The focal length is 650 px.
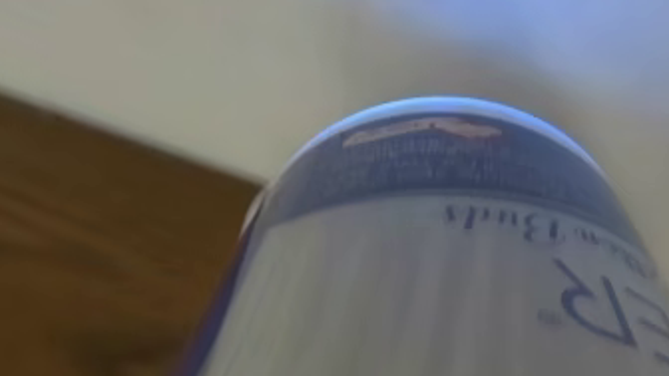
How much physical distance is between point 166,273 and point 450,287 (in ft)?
0.839

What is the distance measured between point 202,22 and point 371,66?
0.225 ft

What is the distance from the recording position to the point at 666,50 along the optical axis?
20.2cm

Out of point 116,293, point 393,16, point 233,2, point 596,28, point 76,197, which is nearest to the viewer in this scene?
point 596,28

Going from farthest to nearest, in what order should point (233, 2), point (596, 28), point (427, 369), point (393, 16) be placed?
1. point (233, 2)
2. point (393, 16)
3. point (596, 28)
4. point (427, 369)

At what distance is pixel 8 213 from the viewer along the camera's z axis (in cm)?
31.8

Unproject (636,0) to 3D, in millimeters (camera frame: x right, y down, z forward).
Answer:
(94, -59, 194)

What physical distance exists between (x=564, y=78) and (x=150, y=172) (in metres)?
0.208

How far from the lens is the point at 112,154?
34.2cm

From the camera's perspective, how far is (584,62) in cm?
21.7

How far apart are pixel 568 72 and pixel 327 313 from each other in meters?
0.182

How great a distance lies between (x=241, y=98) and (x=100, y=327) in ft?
0.379

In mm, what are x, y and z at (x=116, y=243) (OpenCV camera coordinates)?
(-98, 26, 314)

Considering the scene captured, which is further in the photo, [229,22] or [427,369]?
[229,22]

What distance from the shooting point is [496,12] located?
0.216 m

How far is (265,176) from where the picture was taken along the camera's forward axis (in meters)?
0.331

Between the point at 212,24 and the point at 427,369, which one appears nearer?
the point at 427,369

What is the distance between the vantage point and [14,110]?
351 millimetres

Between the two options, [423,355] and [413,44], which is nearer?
[423,355]

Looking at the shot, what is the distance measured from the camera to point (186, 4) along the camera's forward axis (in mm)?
262

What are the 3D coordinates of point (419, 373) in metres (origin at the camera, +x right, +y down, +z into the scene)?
(0.008, 0.017, 0.059)

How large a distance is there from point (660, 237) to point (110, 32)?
0.251m

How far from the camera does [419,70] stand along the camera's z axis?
246 mm
